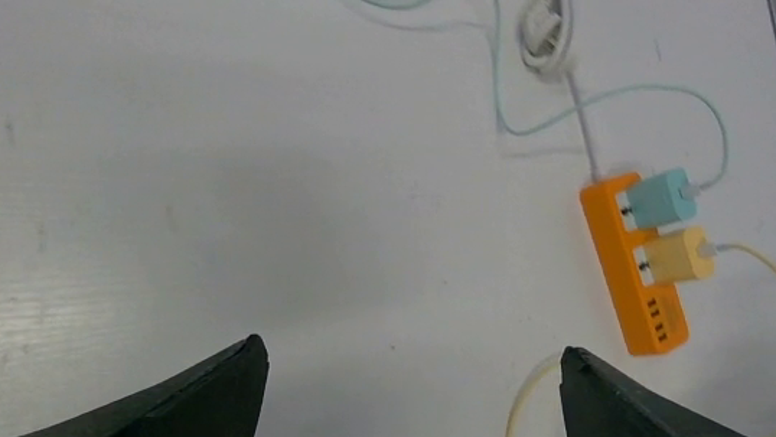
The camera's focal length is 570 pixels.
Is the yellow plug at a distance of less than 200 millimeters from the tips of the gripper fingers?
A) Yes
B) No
B
